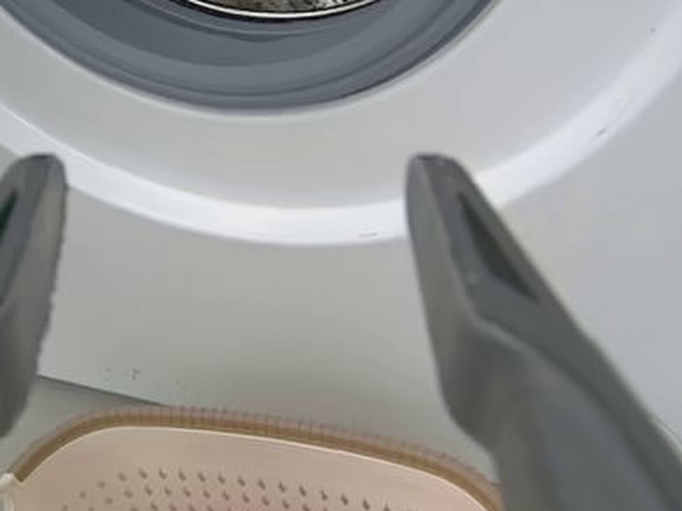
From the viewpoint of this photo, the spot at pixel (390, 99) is 447 millimetres away.
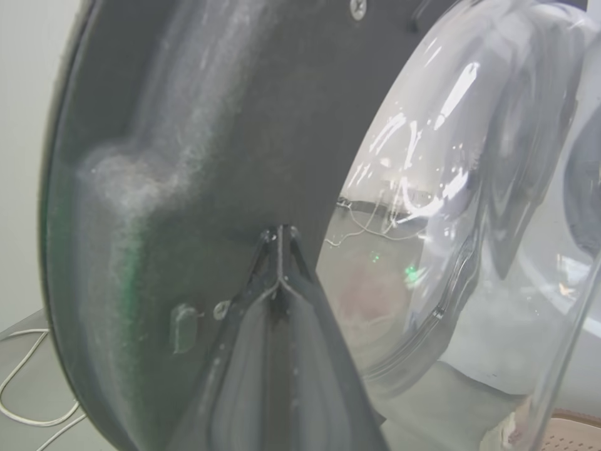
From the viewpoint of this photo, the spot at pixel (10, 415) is 579 millimetres away.
